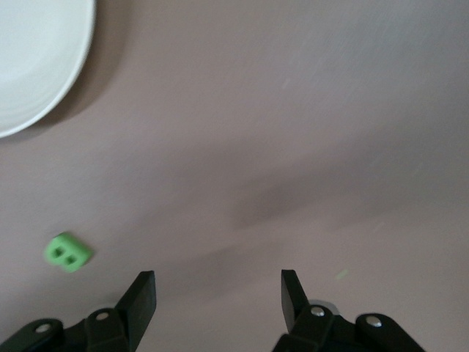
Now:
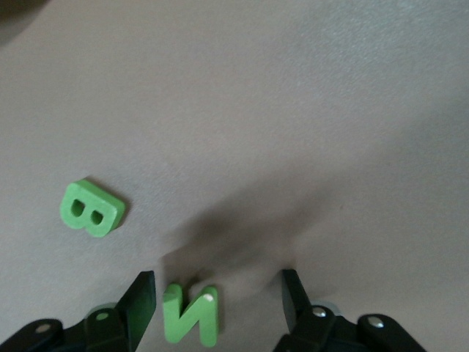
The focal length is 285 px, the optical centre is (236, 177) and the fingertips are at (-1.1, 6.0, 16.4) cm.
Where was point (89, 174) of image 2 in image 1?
[66, 229]
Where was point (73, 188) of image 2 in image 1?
[55, 241]
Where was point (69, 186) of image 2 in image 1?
[51, 240]
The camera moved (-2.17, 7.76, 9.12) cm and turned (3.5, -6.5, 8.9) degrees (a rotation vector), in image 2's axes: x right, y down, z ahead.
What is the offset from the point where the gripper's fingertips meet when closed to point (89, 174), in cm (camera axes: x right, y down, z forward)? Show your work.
In image 1: (66, 229)
Lens distortion: small
Corrected for the turn = (66, 229) rotated by (-3.5, 6.5, -8.9) degrees = (116, 266)
Shift in y = 266 − 174 = 92 px
Pixels from centre = 266 − 177 = 89 px
Depth = (focal length × move down − pixels from centre × move ahead) ÷ shift = (285 × 7.76 − 89 × 9.12) ÷ 92 = (2211.6 − 811.68) ÷ 92 = 1399.92 ÷ 92 = 15.2 cm
Right of the camera = (x − centre x) × depth ÷ focal length = (89 − 236) × 15.2 ÷ 285 = -7.8 cm
Down from the camera = (y − centre y) × depth ÷ focal length = (174 − 177) × 15.2 ÷ 285 = -0.2 cm
From the fingertips = (right, down, depth) − fingertips = (-7.8, -0.2, 15.2) − (-1.1, 6.0, 16.4) = (-6.7, -6.2, -1.2) cm
Between the fingers? no
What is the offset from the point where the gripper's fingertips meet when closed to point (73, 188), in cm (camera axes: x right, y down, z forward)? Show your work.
In image 1: (55, 241)
Lens distortion: small
Corrected for the turn = (55, 241) rotated by (-3.5, 6.5, -8.9) degrees = (107, 279)
Shift in y = 279 − 188 = 91 px
Pixels from centre = 279 − 177 = 102 px
Depth = (focal length × move down − pixels from centre × move ahead) ÷ shift = (285 × 7.76 − 102 × 9.12) ÷ 91 = (2211.6 − 930.24) ÷ 91 = 1281.36 ÷ 91 = 14.1 cm
Right of the camera = (x − centre x) × depth ÷ focal length = (73 − 236) × 14.1 ÷ 285 = -8.1 cm
Down from the camera = (y − centre y) × depth ÷ focal length = (188 − 177) × 14.1 ÷ 285 = 0.5 cm
From the fingertips = (right, down, depth) − fingertips = (-8.1, 0.5, 14.1) − (-1.1, 6.0, 16.4) = (-7.0, -5.5, -2.3) cm
Between the fingers? no
